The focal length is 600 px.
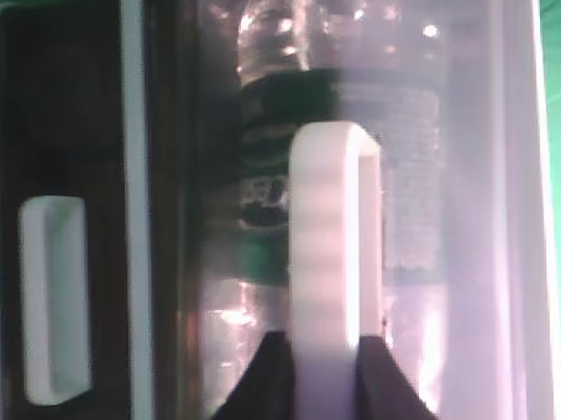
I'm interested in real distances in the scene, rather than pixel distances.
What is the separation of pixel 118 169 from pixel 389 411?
0.253m

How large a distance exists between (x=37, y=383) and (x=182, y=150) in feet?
0.410

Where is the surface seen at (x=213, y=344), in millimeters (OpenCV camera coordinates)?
(-32, 64, 292)

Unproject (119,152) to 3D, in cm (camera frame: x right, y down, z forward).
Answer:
(-8.1, -2.9, 31.5)

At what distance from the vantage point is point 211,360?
0.960 feet

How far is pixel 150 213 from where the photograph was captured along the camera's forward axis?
1.000 ft

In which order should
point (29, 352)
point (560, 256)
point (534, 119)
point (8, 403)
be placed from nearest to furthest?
point (534, 119), point (29, 352), point (8, 403), point (560, 256)

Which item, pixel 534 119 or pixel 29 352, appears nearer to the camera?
pixel 534 119

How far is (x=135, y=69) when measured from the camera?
31.3cm

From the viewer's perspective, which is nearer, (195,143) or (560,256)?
(195,143)

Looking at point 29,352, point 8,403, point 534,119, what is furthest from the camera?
point 8,403

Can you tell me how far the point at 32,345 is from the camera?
28.9 centimetres

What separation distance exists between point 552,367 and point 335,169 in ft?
0.586

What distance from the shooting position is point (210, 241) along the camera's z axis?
0.960ft

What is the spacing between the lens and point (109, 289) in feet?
1.026

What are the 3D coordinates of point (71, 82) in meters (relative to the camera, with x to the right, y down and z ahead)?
(-0.110, -0.067, 0.328)

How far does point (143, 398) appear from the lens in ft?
0.984

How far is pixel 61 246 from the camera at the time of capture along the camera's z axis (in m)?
0.304

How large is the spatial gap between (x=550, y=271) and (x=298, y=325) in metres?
0.174

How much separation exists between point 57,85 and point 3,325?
128mm

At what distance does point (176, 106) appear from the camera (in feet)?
1.008

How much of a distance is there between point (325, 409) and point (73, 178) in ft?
0.833

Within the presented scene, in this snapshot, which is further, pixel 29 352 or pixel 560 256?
pixel 560 256
